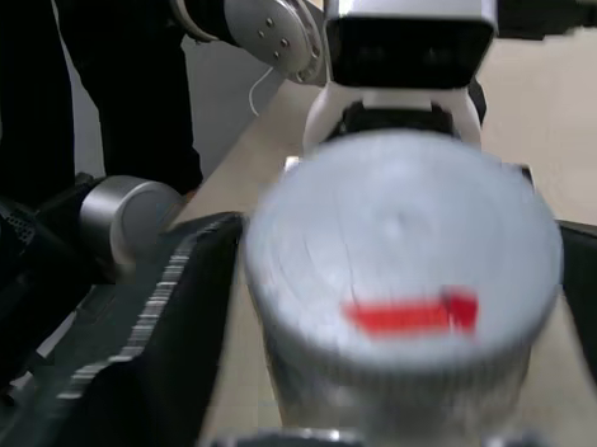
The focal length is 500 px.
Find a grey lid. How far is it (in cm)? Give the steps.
Location: (394, 217)
Opposite edges: (243, 251), (560, 260)
Apparent span = √((560 - 243)² + (260 - 251)²) = 317 px
Physical span ≈ 4.9 cm
Depth = focal length · physical span / apparent span = 500 · 4.9 / 317 = 7.7 cm
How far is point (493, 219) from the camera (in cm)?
8.1
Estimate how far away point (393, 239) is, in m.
0.075
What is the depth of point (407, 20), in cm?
11.3
